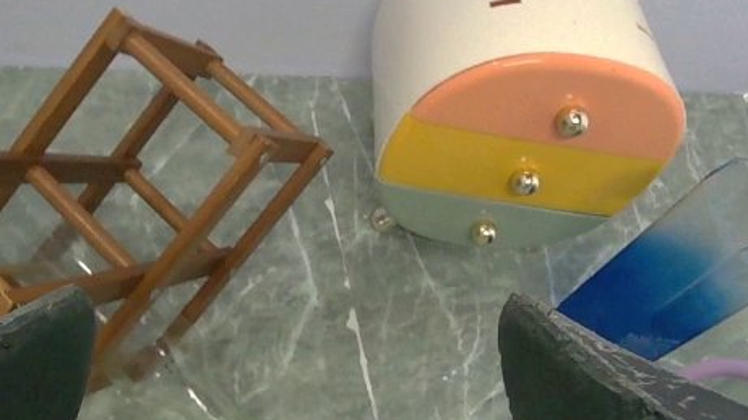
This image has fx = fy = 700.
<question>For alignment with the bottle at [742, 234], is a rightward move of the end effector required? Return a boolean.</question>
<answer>true</answer>
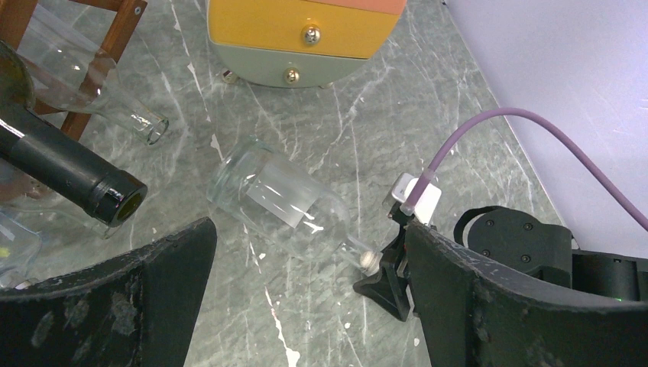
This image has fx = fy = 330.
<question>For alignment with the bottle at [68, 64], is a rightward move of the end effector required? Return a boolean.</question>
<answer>false</answer>
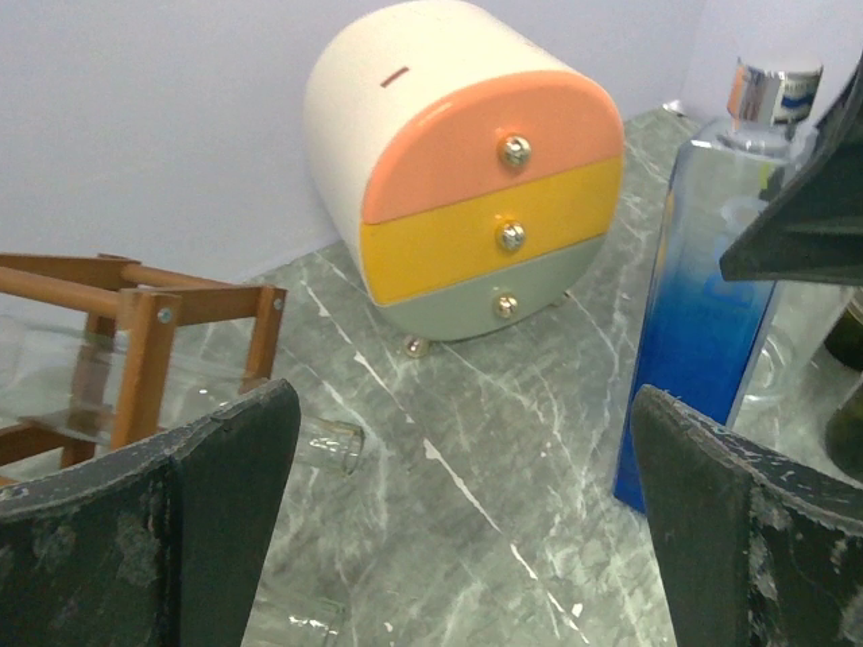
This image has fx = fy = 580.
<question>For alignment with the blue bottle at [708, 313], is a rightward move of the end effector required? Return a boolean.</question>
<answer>true</answer>
